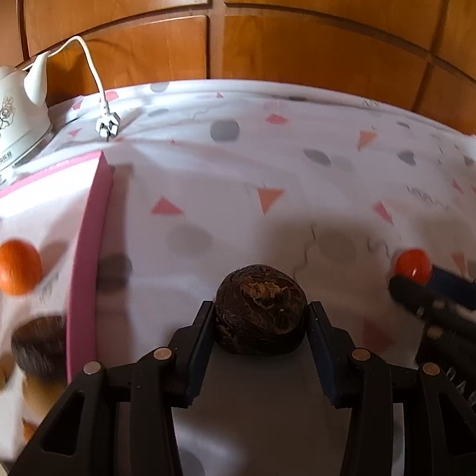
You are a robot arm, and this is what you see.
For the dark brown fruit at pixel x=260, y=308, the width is 4.2 cm.
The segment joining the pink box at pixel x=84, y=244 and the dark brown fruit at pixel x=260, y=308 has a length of 10.5 cm.
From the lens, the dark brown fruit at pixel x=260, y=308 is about 10.1 cm away.
